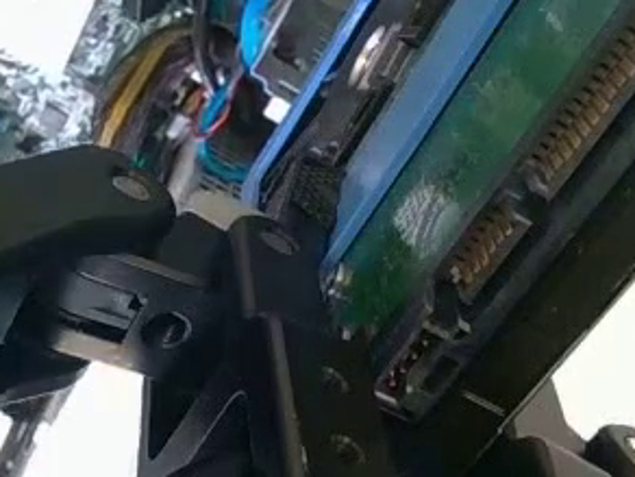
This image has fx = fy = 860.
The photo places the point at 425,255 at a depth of 4.3 inches.
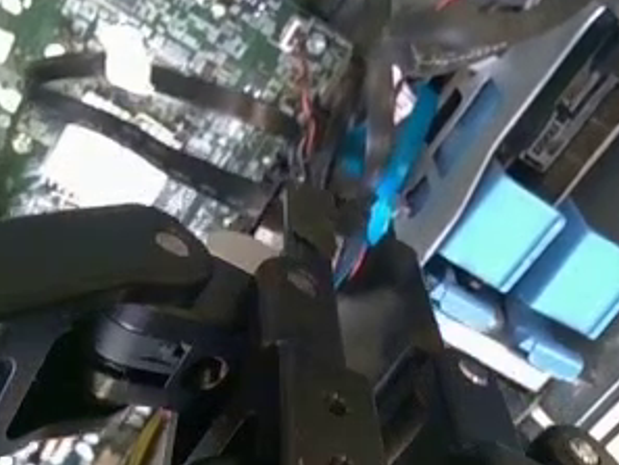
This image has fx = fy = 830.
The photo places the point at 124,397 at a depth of 4.1 inches.
